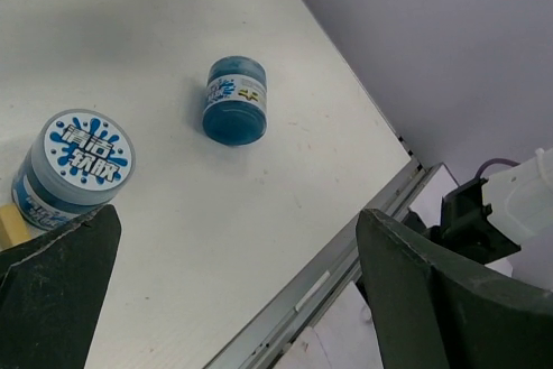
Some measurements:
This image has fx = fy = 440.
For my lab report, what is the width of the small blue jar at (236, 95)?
5.9 cm
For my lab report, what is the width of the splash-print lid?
5.9 cm
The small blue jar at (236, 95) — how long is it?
9.1 cm
